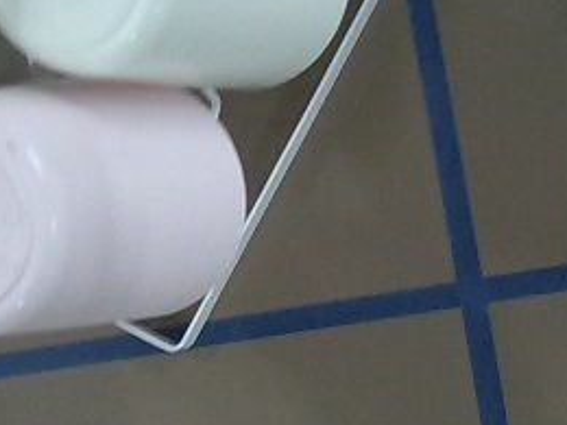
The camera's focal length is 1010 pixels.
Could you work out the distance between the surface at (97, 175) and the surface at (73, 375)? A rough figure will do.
17 cm
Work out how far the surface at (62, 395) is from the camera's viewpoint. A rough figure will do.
39 cm
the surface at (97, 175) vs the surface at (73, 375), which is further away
the surface at (73, 375)
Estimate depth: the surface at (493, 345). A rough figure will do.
36 cm
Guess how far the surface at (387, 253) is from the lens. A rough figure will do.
37 cm
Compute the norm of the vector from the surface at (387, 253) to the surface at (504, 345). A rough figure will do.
5 cm
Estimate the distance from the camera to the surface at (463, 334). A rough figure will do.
36 cm
